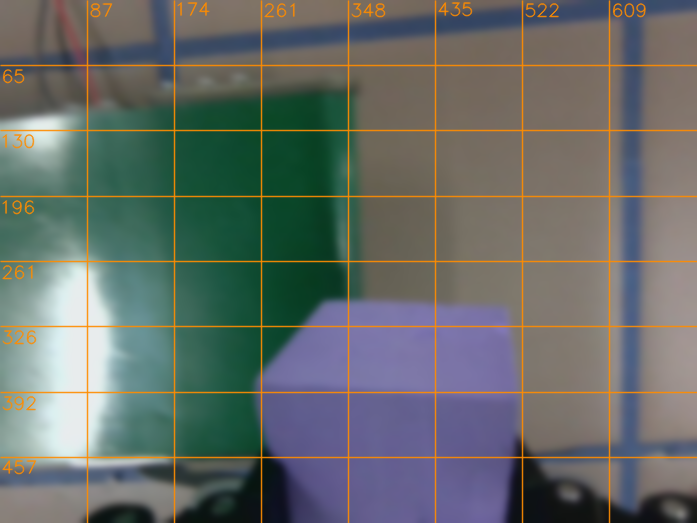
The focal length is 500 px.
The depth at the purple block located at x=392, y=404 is 11.9 cm.
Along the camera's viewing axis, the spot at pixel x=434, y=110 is 25.9 cm out.
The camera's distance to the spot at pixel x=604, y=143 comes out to 25.8 cm.
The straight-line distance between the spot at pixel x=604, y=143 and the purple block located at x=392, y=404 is 20.6 cm.
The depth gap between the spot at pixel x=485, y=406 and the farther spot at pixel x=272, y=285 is 9.3 cm.
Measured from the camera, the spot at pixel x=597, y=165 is 26.0 cm away.
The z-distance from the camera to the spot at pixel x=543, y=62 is 25.3 cm.
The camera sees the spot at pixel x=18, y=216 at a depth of 20.8 cm.
